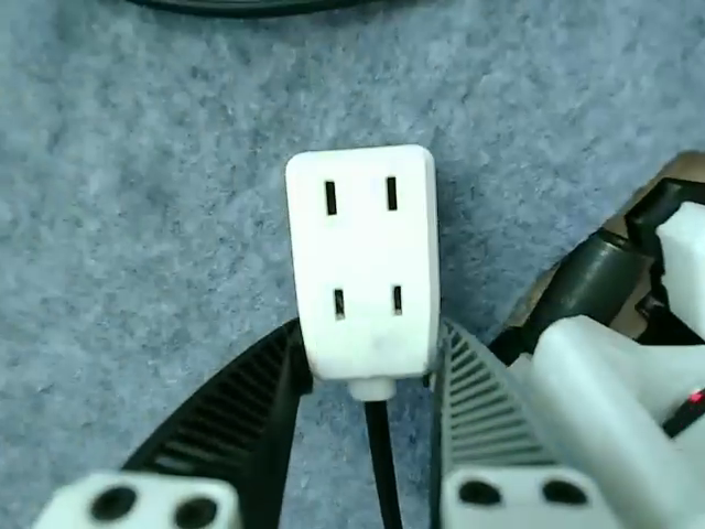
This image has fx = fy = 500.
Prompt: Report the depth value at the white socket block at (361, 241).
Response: 114 millimetres

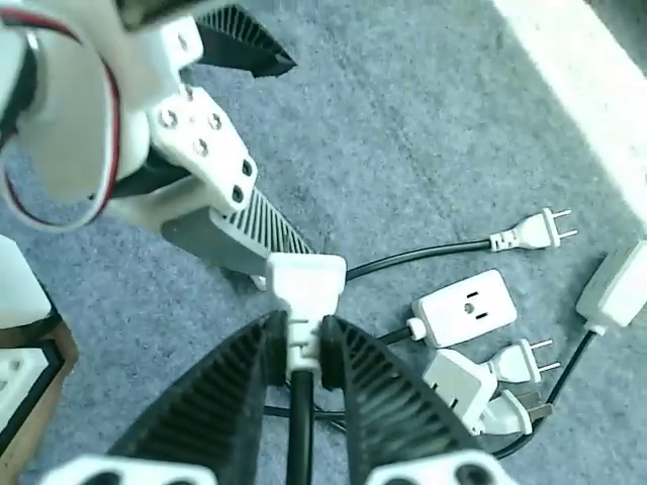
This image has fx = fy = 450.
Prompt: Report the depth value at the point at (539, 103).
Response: 308 millimetres

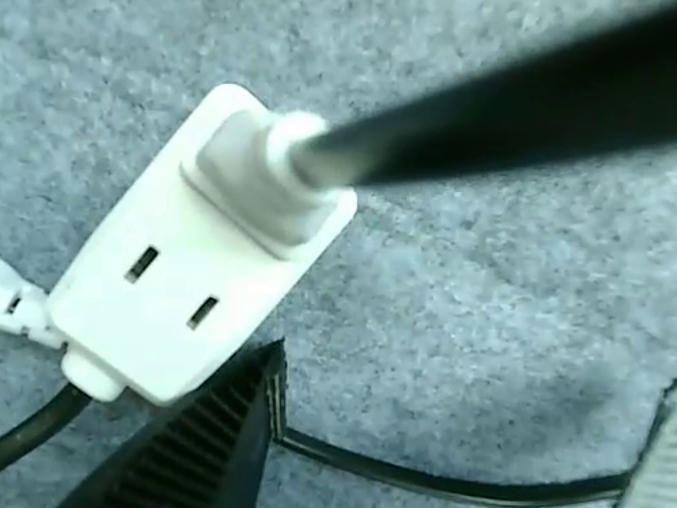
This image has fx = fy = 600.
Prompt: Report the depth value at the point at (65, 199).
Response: 110 millimetres

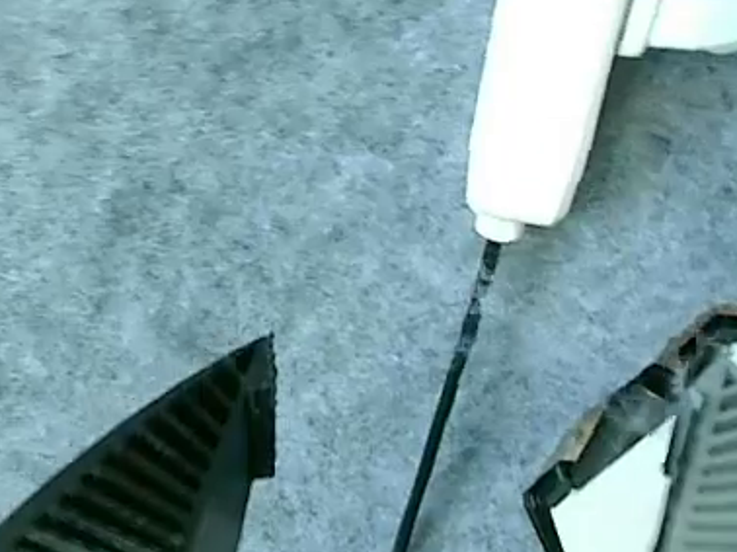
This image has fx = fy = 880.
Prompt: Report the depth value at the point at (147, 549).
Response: 91 millimetres

